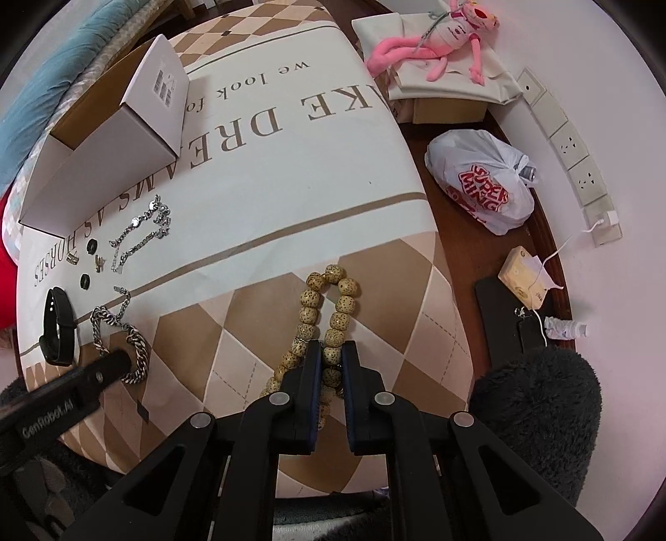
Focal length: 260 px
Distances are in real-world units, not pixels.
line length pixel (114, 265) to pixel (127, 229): 3 cm
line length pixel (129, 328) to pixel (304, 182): 16 cm
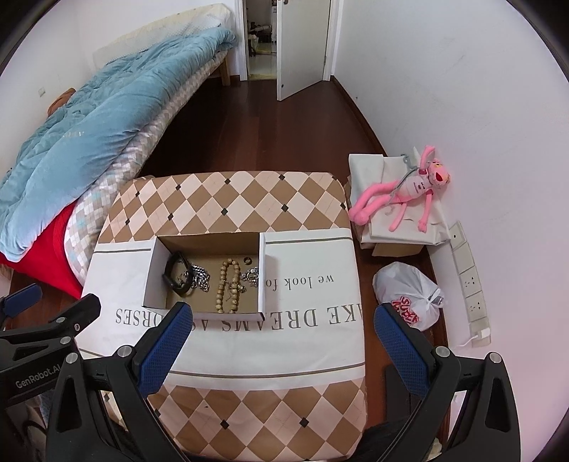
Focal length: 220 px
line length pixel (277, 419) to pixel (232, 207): 40 cm
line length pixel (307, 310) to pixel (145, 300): 25 cm
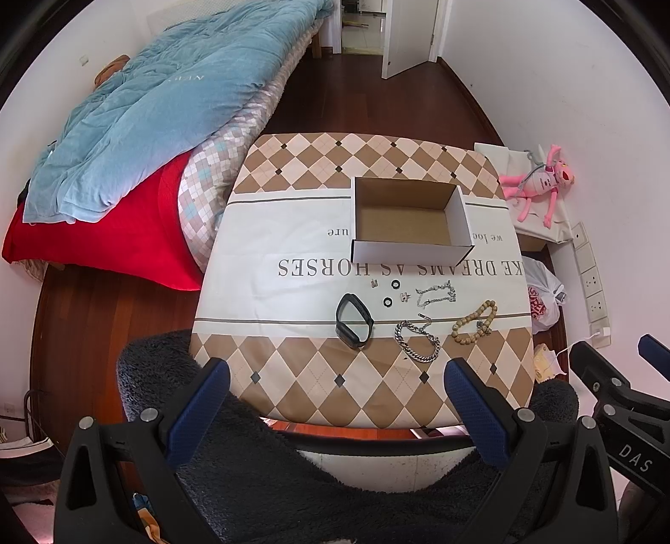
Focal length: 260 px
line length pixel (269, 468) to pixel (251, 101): 85 cm
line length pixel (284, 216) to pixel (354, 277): 17 cm
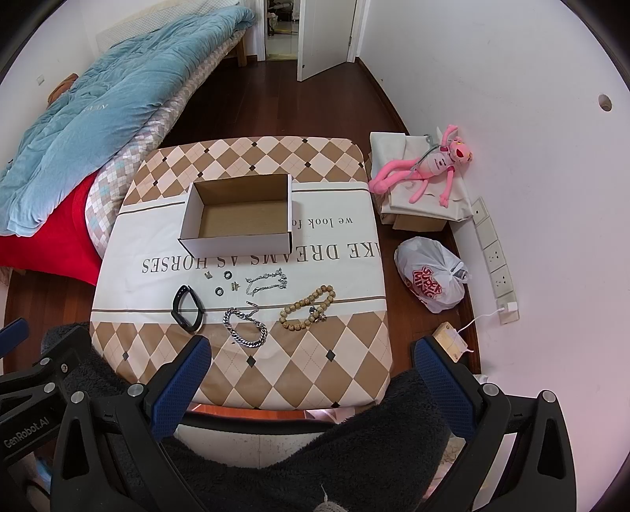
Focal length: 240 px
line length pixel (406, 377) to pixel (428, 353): 34 cm
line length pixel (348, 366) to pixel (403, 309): 58 cm
